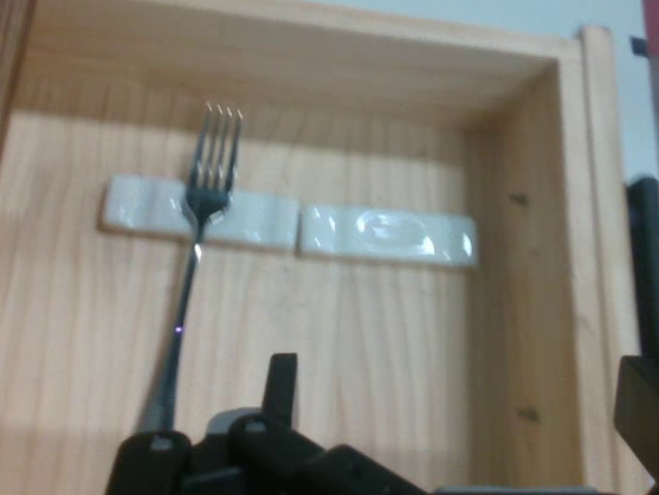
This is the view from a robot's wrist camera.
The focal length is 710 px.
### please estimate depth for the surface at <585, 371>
35.5 cm

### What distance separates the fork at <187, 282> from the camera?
42.3 cm

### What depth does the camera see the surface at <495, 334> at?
44.8 cm

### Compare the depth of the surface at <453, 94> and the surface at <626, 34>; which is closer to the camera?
The surface at <453, 94>

